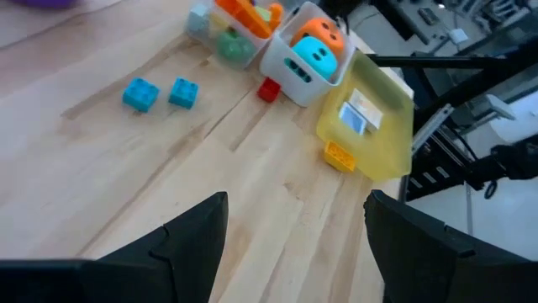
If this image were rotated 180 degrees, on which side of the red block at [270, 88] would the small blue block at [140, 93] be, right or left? right
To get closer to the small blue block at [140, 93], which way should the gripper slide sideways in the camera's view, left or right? left
